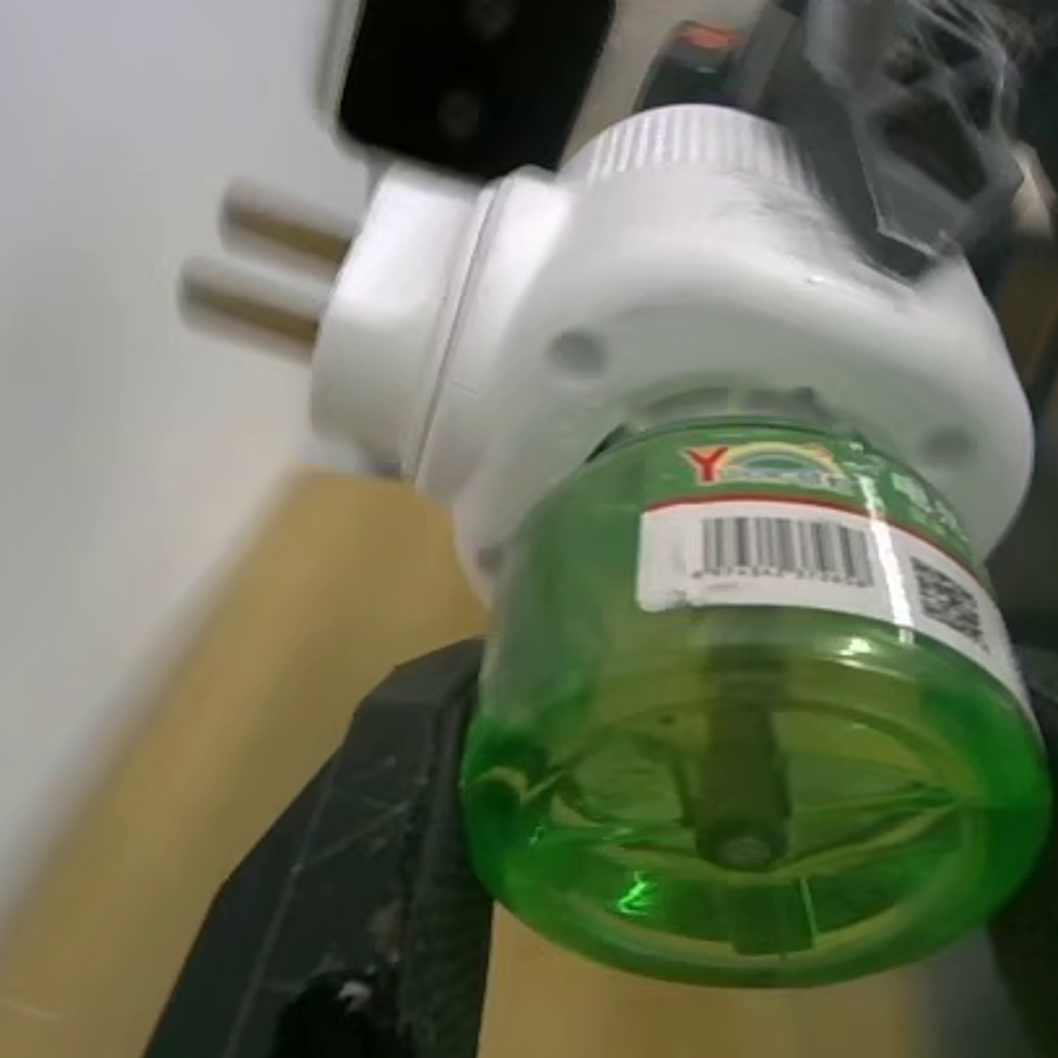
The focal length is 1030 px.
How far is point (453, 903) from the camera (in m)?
0.068
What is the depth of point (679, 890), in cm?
7.6
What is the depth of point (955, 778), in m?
0.070
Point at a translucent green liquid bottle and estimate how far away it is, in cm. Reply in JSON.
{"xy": [757, 755], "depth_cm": 6.9}
